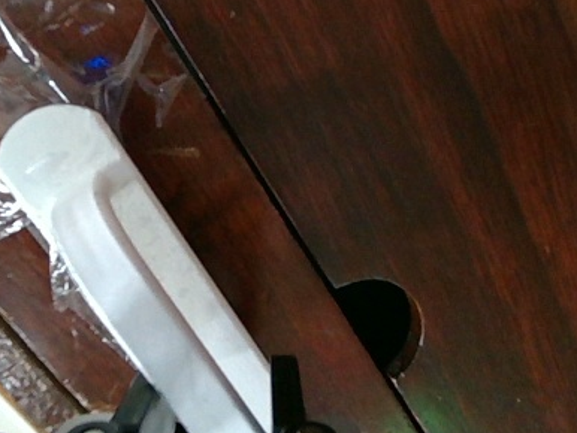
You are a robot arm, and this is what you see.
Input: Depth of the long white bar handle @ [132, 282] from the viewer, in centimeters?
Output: The long white bar handle @ [132, 282] sits about 14.1 centimeters away.
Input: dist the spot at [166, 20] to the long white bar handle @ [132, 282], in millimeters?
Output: About 68 millimeters apart.
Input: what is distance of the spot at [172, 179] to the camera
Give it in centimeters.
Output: Close to 16.1 centimeters.
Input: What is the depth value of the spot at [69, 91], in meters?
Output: Approximately 0.145 meters.
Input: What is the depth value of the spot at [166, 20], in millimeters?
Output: Roughly 147 millimeters.
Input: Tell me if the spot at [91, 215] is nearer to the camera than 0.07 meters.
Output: no
